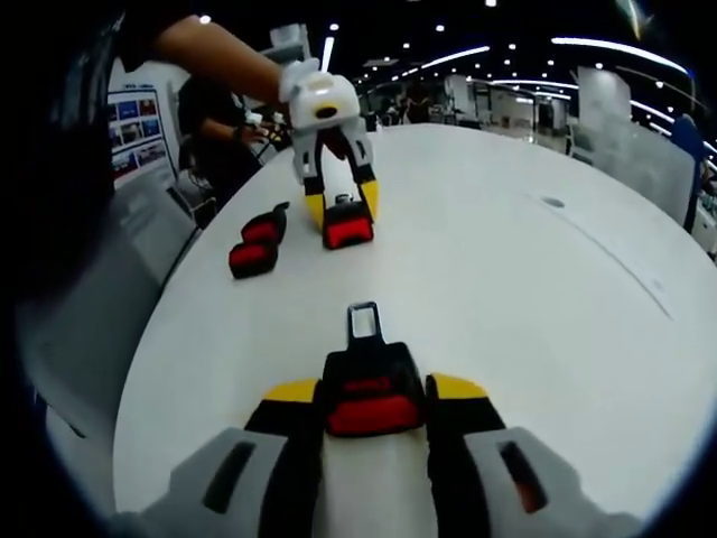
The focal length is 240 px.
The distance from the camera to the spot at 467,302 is 6.4 inches.
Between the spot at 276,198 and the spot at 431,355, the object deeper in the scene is the spot at 276,198.
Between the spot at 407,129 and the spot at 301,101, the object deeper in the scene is the spot at 407,129.
